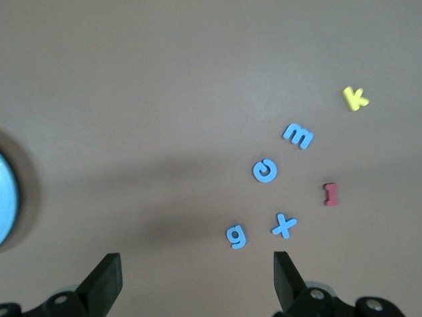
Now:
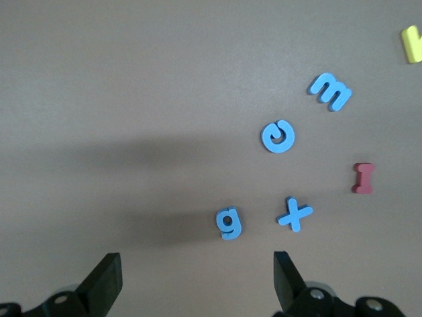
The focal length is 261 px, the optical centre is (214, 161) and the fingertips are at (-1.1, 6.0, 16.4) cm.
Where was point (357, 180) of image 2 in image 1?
[326, 196]
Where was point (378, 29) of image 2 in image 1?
[325, 90]
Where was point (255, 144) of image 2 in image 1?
[249, 177]
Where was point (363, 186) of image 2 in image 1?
[331, 200]
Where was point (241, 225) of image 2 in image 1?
[245, 237]
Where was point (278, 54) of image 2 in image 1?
[258, 111]
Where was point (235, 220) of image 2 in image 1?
[240, 234]
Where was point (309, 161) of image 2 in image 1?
[289, 186]
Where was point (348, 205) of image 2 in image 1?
[322, 215]
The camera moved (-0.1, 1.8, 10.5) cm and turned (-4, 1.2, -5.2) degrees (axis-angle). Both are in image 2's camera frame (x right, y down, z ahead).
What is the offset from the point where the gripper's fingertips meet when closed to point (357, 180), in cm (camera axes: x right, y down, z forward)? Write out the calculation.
Same point in image 1: (326, 196)
Lens distortion: small
Corrected for the turn = (326, 196) rotated by (4, -1.2, 5.2) degrees = (316, 187)
Disparity in x = 316 - 357 = -41 px
Pixels from centre = 316 - 214 = 102 px
Depth = (focal length × move right - pixels from centre × move ahead) / disparity = (261 × (-0.1) - 102 × 10.5) / (-41) = (-26.1 - 1071) / (-41) = -1097.1 / (-41) = 26.8 cm
Right of the camera = (x - centre x) × depth / focal length = (357 - 214) × 26.8 / 261 = 14.7 cm
Down from the camera = (y - centre y) × depth / focal length = (180 - 161) × 26.8 / 261 = 2.0 cm
Offset = (right, down, depth) - fingertips = (14.7, 2.0, 26.8) - (-1.1, 6.0, 16.4) = (15.8, -4.0, 10.4) cm
Between the fingers? no
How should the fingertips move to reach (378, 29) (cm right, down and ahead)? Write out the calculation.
Same point in image 1: (325, 90)
Lens distortion: small
Corrected for the turn = (325, 90) rotated by (4, -1.2, 5.2) degrees = (328, 81)
Disparity in y = 81 - 29 = 52 px
Pixels from centre = 81 - 161 = -80 px
Depth = (focal length × move down - pixels from centre × move ahead) / disparity = (261 × 1.8 - (-80) × 10.5) / 52 = (469.8 - (-840)) / 52 = 1309.8 / 52 = 25.2 cm
Right of the camera ≈ 16.0 cm
Down from the camera ≈ -12.9 cm
Offset = (right, down, depth) - fingertips = (16.0, -12.9, 25.2) - (-1.1, 6.0, 16.4) = (17.1, -18.9, 8.8) cm
Between the fingers? no
